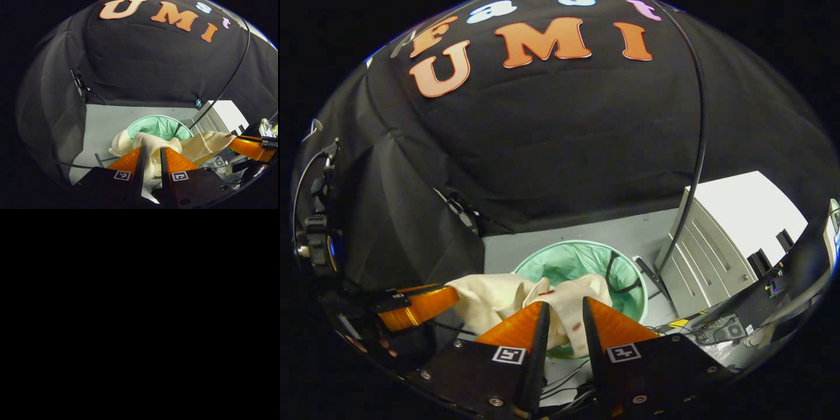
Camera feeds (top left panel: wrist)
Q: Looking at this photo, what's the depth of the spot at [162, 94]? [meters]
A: Around 1.031 meters
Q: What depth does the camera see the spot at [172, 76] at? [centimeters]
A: Around 82.6 centimeters
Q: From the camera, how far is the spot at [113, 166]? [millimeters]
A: Around 81 millimeters
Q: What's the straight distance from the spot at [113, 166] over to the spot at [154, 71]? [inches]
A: Around 32.9 inches
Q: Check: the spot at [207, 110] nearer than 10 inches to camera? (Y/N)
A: N
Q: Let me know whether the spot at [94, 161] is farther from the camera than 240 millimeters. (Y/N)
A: Y
